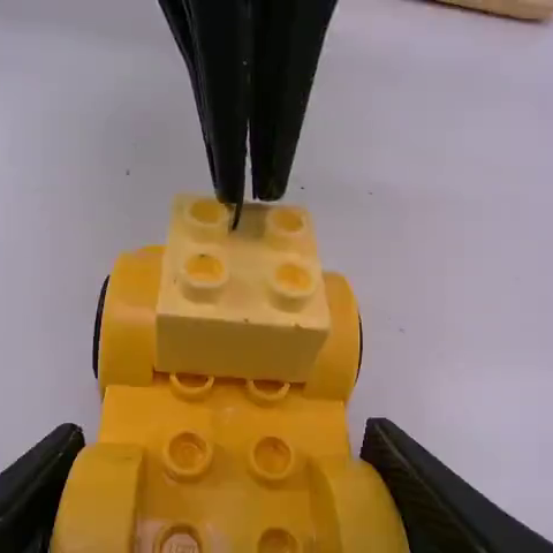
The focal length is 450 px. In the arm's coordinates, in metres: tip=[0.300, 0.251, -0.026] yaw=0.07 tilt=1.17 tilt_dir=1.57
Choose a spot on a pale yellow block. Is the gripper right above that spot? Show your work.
Pale yellow block: pixel (242, 334)
Where the gripper would land: (229, 447)
Error right in the image ~ -0.001 m
Error up in the image ~ 0.012 m
Image right, in the arm's axes = (cos(yaw), sin(yaw)) = (cos(0.07), sin(0.07)) = (0.998, 0.070)
Image up, in the arm's axes = (-sin(yaw), cos(yaw)) = (-0.070, 0.998)
Move = error right * image right + error up * image up = -0.001 * (0.998, 0.070) + 0.012 * (-0.070, 0.998) = (-0.002, 0.012) m
Target = tip + move = (0.300, 0.251) + (-0.002, 0.012) = (0.298, 0.263) m
Length of the move = sqrt((-0.002)**2 + 0.012**2) = 0.012 m
Lined up (within 0.02 m)? 0.012 < 0.02, so yes
